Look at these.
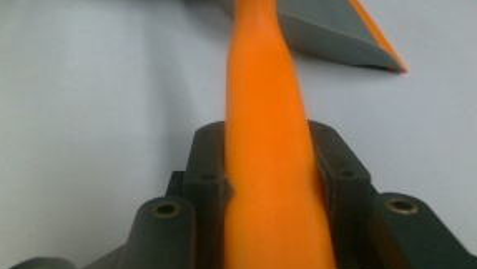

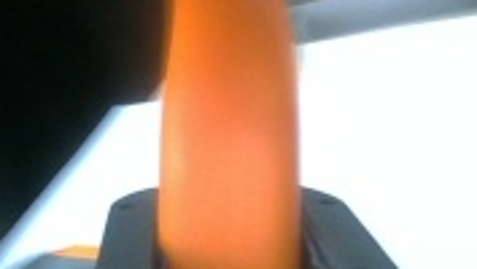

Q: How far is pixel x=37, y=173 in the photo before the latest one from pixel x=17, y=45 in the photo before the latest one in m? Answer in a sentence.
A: Pixel x=37, y=173 in the photo before the latest one and pixel x=17, y=45 in the photo before the latest one are 0.099 m apart.
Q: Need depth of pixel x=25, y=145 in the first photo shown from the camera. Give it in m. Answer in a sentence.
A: The range from the camera to pixel x=25, y=145 in the first photo shown is 0.159 m.
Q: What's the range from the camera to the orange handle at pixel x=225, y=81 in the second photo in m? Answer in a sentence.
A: Seen from the camera, the orange handle at pixel x=225, y=81 in the second photo lies at a depth of 0.090 m.
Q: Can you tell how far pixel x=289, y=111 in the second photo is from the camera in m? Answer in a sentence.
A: The photo places pixel x=289, y=111 in the second photo at a depth of 0.093 m.
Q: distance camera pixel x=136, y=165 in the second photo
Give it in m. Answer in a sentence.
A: Measured from the camera, pixel x=136, y=165 in the second photo is 0.468 m away.
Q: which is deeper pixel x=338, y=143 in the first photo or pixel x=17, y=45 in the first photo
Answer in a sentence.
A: From the camera's viewpoint, the farther of pixel x=338, y=143 in the first photo and pixel x=17, y=45 in the first photo is pixel x=17, y=45 in the first photo.
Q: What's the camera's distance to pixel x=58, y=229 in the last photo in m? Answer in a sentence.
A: The camera is separated from pixel x=58, y=229 in the last photo by 0.440 m.
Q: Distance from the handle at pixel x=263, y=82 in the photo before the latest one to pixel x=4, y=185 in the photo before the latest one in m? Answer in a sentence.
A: In the real scene, pixel x=4, y=185 in the photo before the latest one and the handle at pixel x=263, y=82 in the photo before the latest one are separated by 0.120 m, point to point.
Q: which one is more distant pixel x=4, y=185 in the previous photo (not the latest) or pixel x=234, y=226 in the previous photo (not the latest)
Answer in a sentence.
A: Between pixel x=234, y=226 in the previous photo (not the latest) and pixel x=4, y=185 in the previous photo (not the latest), the one that lies farther from the camera is pixel x=4, y=185 in the previous photo (not the latest).
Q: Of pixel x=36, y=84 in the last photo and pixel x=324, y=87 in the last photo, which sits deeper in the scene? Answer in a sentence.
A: Looking at pixel x=36, y=84 in the last photo and pixel x=324, y=87 in the last photo, the one further back is pixel x=36, y=84 in the last photo.
